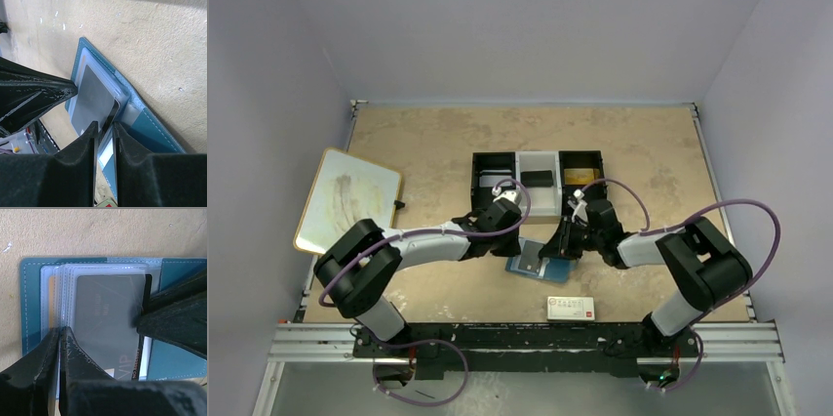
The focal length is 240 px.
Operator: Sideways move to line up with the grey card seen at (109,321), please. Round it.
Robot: 3 cm right
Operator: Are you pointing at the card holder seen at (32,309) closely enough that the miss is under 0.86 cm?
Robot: no
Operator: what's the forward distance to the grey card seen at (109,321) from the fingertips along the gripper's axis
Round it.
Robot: 1 cm
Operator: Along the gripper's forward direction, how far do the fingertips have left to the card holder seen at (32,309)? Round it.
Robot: 1 cm
